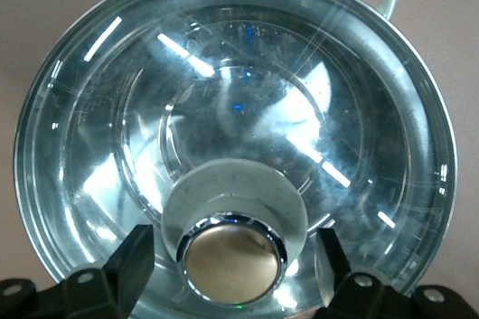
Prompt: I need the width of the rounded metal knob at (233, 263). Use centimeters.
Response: Around 3.5 centimeters.

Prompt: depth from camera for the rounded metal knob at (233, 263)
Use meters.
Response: Around 0.129 meters.

